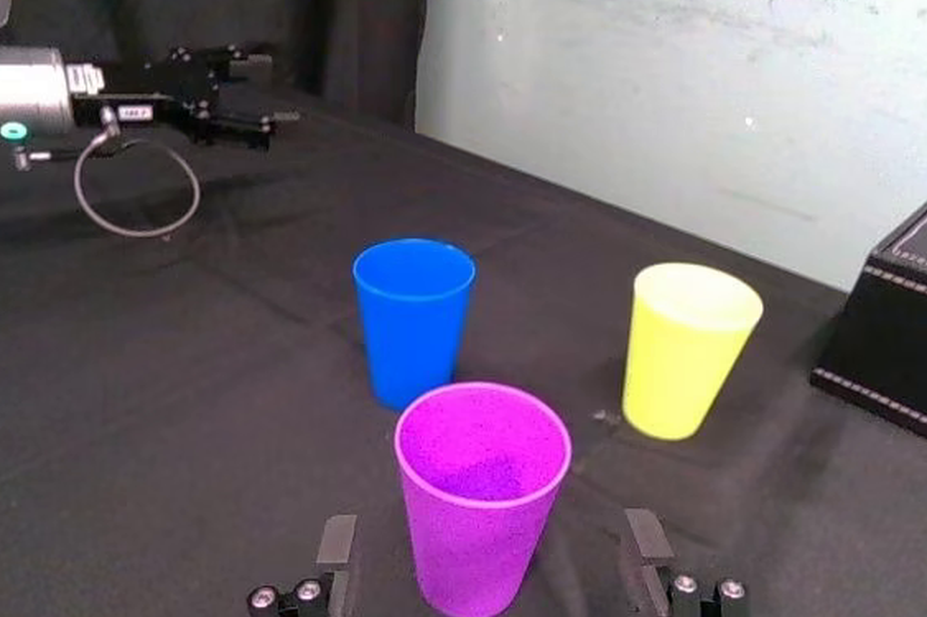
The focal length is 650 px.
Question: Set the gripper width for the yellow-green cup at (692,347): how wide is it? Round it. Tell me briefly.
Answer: Probably around 2 inches.

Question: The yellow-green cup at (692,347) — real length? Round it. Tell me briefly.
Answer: close to 4 inches

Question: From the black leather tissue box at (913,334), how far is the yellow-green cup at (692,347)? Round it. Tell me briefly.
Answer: Best guess: 6 inches.

